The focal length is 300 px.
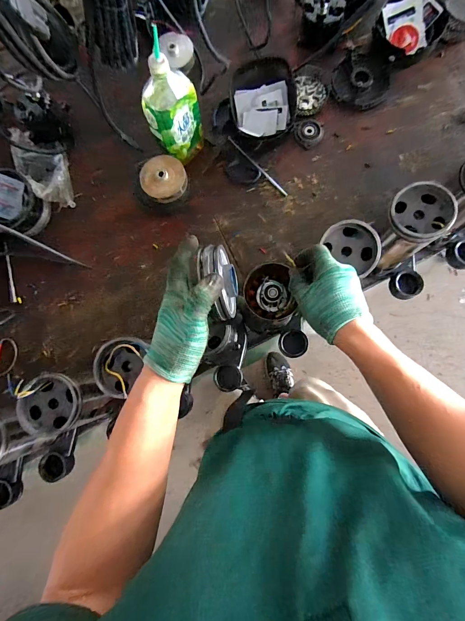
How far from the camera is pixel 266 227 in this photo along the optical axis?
67.3 cm

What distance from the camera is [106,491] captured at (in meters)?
0.317

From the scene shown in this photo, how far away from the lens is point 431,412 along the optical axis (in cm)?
32.6

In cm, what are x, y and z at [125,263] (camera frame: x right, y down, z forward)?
(-23.4, -10.3, 66.4)

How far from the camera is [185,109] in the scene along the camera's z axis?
57.3 centimetres

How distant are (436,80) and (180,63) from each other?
0.558 metres

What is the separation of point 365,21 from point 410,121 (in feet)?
0.791

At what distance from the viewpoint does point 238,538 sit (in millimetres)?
232

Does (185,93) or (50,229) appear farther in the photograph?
(50,229)

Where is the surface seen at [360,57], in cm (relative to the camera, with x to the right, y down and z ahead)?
(27.8, -55.0, 66.2)

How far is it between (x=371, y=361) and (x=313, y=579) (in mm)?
228

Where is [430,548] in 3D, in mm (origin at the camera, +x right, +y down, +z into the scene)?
(132, 159, 203)

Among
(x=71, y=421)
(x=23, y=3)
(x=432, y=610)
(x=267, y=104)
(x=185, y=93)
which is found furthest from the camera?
(x=267, y=104)

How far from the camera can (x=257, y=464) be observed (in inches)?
12.52

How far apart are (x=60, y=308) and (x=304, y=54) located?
2.612ft

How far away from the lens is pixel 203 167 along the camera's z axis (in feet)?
2.223

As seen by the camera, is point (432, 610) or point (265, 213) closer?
point (432, 610)

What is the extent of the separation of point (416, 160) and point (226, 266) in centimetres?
57.4

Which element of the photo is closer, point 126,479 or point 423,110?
point 126,479

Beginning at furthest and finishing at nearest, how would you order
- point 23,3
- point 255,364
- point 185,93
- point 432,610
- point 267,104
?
point 255,364, point 267,104, point 185,93, point 23,3, point 432,610

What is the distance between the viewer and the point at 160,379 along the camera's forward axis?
32.4 cm

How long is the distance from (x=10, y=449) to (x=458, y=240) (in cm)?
87.1

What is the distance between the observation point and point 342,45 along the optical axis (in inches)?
26.62
